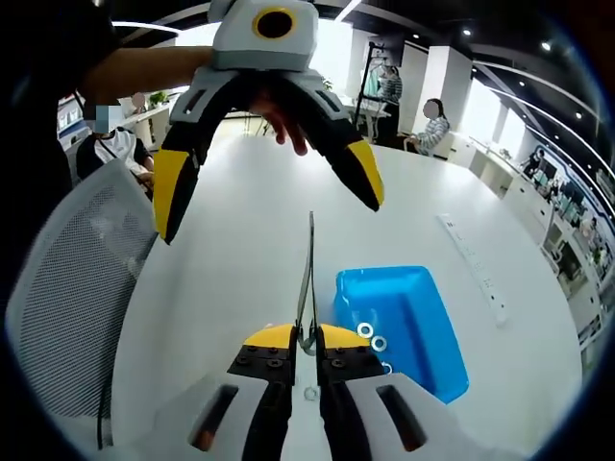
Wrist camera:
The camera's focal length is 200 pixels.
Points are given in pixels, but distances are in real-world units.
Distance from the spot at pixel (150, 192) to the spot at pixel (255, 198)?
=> approx. 25.7 in
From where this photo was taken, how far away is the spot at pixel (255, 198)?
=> approx. 14.9 in
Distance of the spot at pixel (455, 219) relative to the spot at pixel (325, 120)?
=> approx. 18.1 in
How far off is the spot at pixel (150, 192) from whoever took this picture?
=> approx. 26.1 in
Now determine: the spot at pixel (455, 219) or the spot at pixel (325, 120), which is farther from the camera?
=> the spot at pixel (455, 219)
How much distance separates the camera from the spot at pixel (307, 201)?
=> approx. 15.3 in
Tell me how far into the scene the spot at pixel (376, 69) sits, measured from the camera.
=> approx. 50.6 in
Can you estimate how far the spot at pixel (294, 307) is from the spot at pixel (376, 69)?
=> approx. 77.8 in
